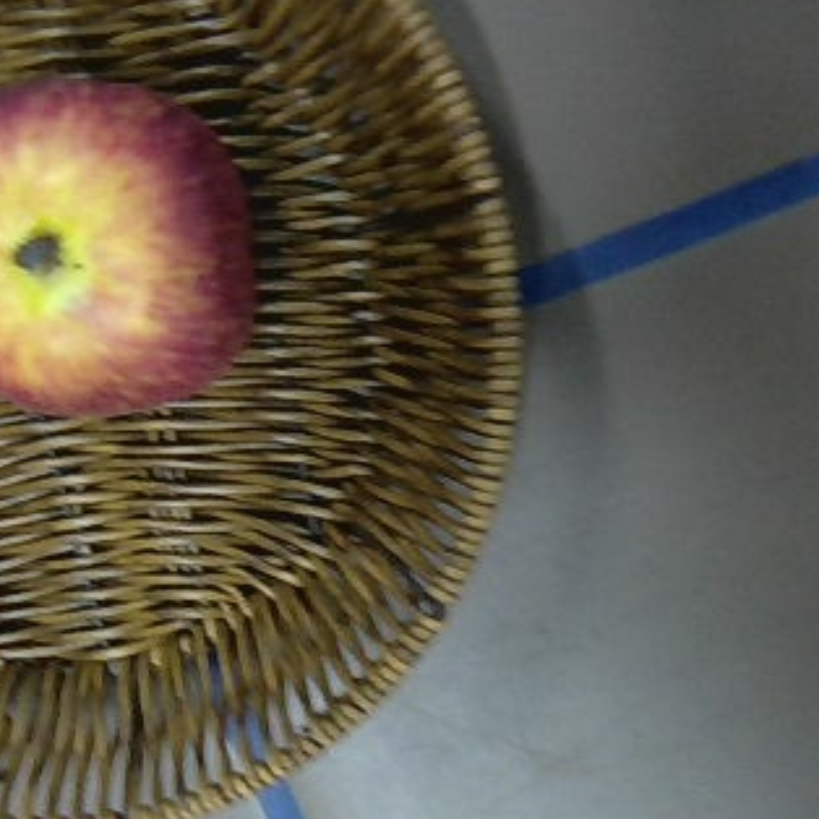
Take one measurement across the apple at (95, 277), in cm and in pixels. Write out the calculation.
Actual span ≈ 6.4 cm
Edges: (95, 82), (95, 416)
Span in pixels = 416 − 82 = 334 px
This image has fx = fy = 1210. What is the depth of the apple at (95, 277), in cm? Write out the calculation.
Depth = focal length × actual span ÷ span in pixels = 1210 × 6.4 ÷ 334 = 23.2 cm
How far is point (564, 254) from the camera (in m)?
0.281
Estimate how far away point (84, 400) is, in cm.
24.0
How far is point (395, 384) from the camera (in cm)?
28.0
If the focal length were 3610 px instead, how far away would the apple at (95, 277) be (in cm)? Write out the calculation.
Depth = focal length × actual span ÷ span in pixels = 3610 × 6.4 ÷ 334 = 69.2 cm
